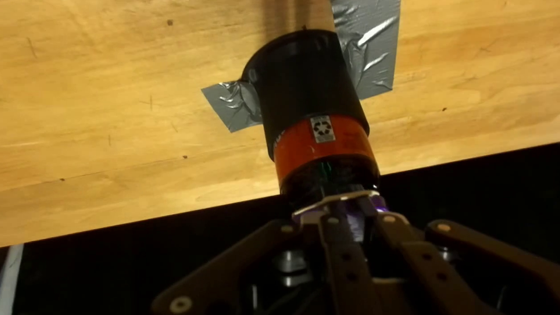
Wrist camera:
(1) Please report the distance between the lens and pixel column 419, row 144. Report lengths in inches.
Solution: 16.8 in
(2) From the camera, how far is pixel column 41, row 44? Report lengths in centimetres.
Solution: 21.8 cm
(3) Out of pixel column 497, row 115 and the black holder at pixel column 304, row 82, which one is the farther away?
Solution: pixel column 497, row 115
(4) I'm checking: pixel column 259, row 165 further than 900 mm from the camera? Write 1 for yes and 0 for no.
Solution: 0
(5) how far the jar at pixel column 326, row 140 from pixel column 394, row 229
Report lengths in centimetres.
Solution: 10.0 cm
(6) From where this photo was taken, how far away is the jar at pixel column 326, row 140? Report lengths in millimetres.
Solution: 212 mm
